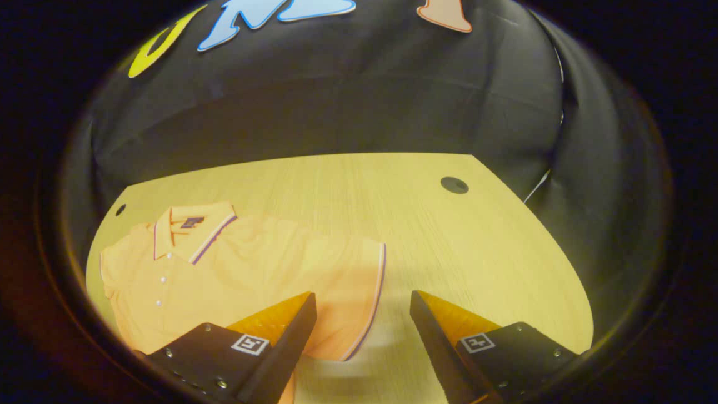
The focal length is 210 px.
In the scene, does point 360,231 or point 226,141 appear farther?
point 226,141

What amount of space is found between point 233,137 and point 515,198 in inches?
26.55

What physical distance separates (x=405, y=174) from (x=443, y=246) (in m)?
0.198

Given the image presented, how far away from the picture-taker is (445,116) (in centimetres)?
42.2

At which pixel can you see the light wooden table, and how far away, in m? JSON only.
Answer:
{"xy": [363, 191], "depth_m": 0.343}

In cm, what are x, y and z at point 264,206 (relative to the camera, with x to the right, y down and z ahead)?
(-15.8, 0.8, 31.0)

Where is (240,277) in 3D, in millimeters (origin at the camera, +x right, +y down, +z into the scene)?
(-143, 101, 193)

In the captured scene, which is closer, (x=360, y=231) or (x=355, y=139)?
(x=360, y=231)

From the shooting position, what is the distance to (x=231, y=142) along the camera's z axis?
42.6 centimetres

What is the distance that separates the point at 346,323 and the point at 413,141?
462 millimetres

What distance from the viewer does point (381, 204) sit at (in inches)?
12.23

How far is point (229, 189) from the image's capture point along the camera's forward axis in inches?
14.05

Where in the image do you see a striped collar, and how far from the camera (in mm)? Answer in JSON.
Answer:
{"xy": [210, 239], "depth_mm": 235}

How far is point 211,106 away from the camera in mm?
353

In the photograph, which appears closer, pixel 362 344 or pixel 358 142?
pixel 362 344

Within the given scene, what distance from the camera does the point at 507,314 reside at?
0.137m

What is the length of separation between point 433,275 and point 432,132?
39.8cm

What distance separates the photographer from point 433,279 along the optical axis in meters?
0.193

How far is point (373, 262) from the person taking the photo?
0.218 m
